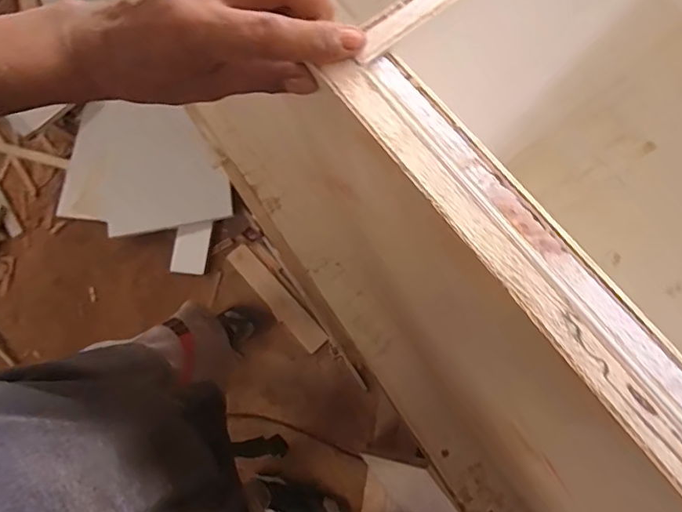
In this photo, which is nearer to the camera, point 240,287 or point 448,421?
point 448,421

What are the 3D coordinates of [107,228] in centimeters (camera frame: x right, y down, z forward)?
(-63.0, -7.4, 142.6)

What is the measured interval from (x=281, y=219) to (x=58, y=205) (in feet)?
3.647

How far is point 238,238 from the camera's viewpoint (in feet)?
4.689

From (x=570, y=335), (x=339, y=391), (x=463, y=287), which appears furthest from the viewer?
(x=339, y=391)

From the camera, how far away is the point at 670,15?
25.79 inches

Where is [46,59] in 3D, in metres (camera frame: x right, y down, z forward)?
(-0.148, -0.099, 0.266)

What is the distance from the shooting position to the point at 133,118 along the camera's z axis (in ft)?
4.636

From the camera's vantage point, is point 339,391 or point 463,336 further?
point 339,391

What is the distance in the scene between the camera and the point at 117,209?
56.38 inches

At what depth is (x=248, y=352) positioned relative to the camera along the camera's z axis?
1.360 meters

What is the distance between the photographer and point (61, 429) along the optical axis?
0.885 feet

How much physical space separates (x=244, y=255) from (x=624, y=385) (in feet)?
4.150

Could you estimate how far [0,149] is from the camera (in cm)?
155.3

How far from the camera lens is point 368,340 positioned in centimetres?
56.6

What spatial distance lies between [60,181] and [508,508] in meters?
1.466

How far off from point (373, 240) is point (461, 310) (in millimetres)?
127

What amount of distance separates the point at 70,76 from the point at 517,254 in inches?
9.46

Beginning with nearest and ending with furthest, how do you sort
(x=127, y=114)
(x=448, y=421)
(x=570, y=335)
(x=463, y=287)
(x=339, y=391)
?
(x=570, y=335), (x=448, y=421), (x=463, y=287), (x=339, y=391), (x=127, y=114)

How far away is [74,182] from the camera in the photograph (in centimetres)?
146.7

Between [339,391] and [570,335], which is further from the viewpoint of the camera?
[339,391]

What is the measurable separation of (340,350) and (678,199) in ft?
2.863

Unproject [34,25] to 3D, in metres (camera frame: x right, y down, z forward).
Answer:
(-0.156, -0.117, 0.269)
